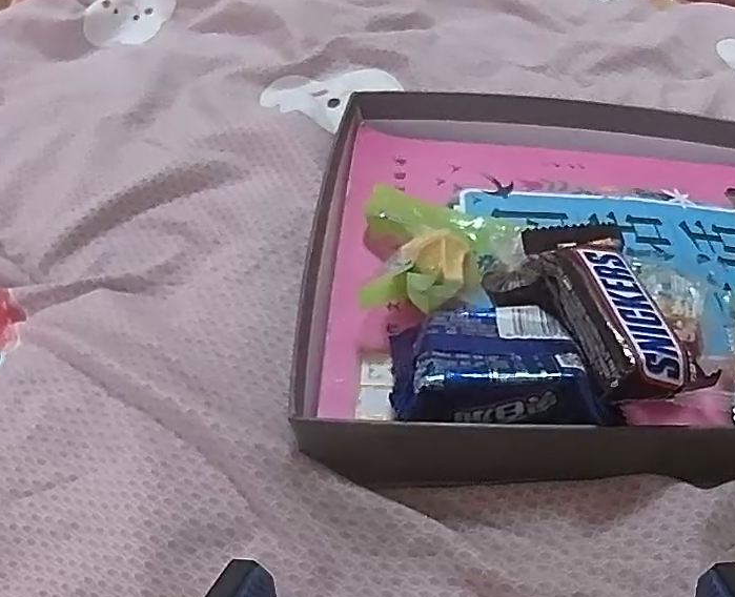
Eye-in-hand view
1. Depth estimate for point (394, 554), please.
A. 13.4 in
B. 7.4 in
B. 7.4 in
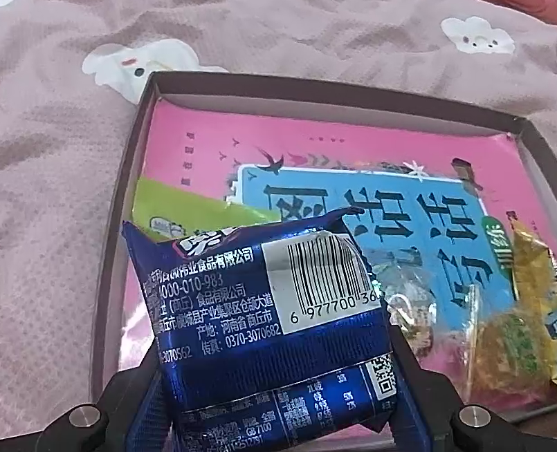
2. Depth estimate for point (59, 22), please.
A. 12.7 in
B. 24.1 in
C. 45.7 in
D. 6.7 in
A. 12.7 in
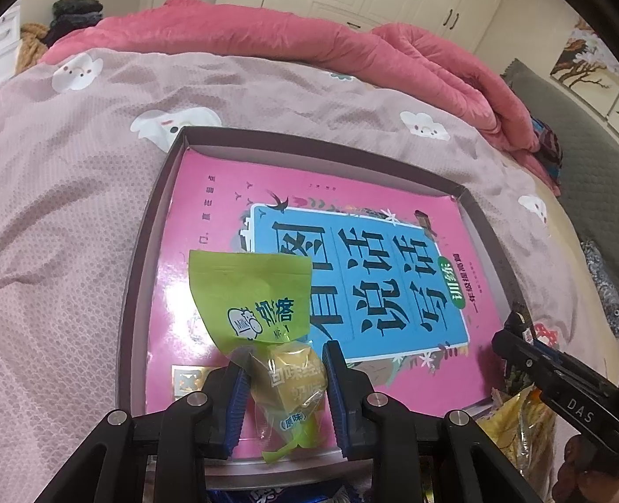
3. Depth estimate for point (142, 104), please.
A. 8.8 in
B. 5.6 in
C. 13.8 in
A. 8.8 in
